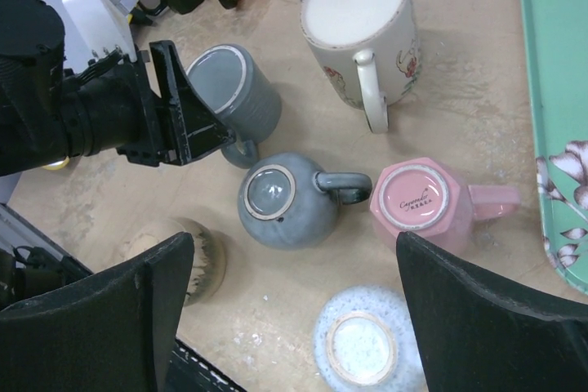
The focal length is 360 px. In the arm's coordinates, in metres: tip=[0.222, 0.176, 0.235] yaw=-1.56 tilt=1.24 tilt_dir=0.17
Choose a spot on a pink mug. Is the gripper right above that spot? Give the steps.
Pink mug: at (425, 202)
Spot straight below the gripper: (394, 281)
Offset right in the image ≈ 0.045 m
Offset up in the image ≈ 0.043 m
Image right, in the arm's axes = (cos(yaw), sin(yaw)) = (cos(-1.56), sin(-1.56)) = (0.011, -1.000)
Image up, in the arm's axes = (-sin(yaw), cos(yaw)) = (1.000, 0.011)
Move = offset right × image right + offset up × image up = 0.045 × (0.011, -1.000) + 0.043 × (1.000, 0.011) = (0.043, -0.045) m
Goal = tip + move = (0.222, 0.176) + (0.043, -0.045) = (0.265, 0.131) m
Distance to move = √(0.043² + (-0.045)²) = 0.062 m
Lined up (within 0.02 m)? 0.062 ≥ 0.02, so no
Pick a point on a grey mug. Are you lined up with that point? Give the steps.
Grey mug: at (232, 87)
Spot straight below the gripper: (394, 281)
Offset right in the image ≈ -0.137 m
Offset up in the image ≈ 0.200 m
Image right, in the arm's axes = (cos(yaw), sin(yaw)) = (cos(-1.56), sin(-1.56)) = (0.011, -1.000)
Image up, in the arm's axes = (-sin(yaw), cos(yaw)) = (1.000, 0.011)
Move = offset right × image right + offset up × image up = -0.137 × (0.011, -1.000) + 0.200 × (1.000, 0.011) = (0.198, 0.139) m
Goal = tip + move = (0.222, 0.176) + (0.198, 0.139) = (0.420, 0.315) m
Distance to move = √(0.198² + 0.139²) = 0.242 m
Lined up (within 0.02 m)? 0.242 ≥ 0.02, so no
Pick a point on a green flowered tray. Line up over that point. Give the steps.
Green flowered tray: at (581, 32)
Spot straight below the gripper: (394, 281)
Offset right in the image ≈ 0.191 m
Offset up in the image ≈ 0.218 m
Image right, in the arm's axes = (cos(yaw), sin(yaw)) = (cos(-1.56), sin(-1.56)) = (0.011, -1.000)
Image up, in the arm's axes = (-sin(yaw), cos(yaw)) = (1.000, 0.011)
Move = offset right × image right + offset up × image up = 0.191 × (0.011, -1.000) + 0.218 × (1.000, 0.011) = (0.220, -0.189) m
Goal = tip + move = (0.222, 0.176) + (0.220, -0.189) = (0.442, -0.013) m
Distance to move = √(0.220² + (-0.189)²) = 0.290 m
Lined up before moving (within 0.02 m)? 0.290 ≥ 0.02, so no
